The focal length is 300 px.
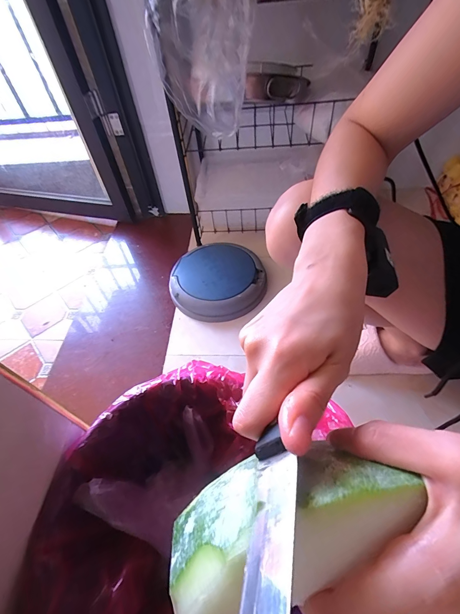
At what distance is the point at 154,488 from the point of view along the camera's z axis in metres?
0.33

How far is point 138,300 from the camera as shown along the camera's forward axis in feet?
2.49

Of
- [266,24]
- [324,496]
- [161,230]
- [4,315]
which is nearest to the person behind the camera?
[324,496]

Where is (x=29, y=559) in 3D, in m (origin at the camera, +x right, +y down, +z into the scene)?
(-0.151, 0.191, 0.230)

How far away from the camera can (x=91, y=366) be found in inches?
25.86

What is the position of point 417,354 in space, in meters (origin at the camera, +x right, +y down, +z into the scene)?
(0.320, 0.081, 0.519)

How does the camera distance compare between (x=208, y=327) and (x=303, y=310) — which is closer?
(x=303, y=310)

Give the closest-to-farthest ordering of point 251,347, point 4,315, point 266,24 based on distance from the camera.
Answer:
point 251,347, point 266,24, point 4,315

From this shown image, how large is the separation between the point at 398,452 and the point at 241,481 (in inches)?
2.95

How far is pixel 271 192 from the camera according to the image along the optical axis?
2.465 feet

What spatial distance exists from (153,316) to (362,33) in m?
0.62

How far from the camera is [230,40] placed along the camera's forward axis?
45.5 cm

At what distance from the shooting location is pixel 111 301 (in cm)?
75.7

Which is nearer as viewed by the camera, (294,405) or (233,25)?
(294,405)

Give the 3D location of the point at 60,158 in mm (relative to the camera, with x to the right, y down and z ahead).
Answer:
(-754, -661, 1357)

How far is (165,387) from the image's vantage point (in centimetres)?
31.9

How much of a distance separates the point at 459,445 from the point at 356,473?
43mm

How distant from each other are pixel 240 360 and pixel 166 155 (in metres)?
0.65

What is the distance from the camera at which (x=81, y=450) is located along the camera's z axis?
0.935ft

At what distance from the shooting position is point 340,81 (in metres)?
0.59

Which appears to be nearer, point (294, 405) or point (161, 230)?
point (294, 405)

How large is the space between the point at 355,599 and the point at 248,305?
0.58m

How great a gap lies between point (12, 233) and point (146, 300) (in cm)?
65.3
